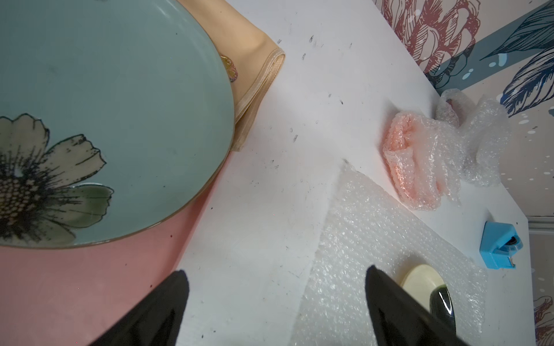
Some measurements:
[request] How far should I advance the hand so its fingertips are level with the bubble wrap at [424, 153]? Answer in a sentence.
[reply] Measured along the approach axis, the fingertips are short of the bubble wrap at [424, 153] by 20.2 centimeters.
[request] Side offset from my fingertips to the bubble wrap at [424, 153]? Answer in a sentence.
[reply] I need to move sideways to line up with the bubble wrap at [424, 153], and the move is 21.8 centimeters to the right.
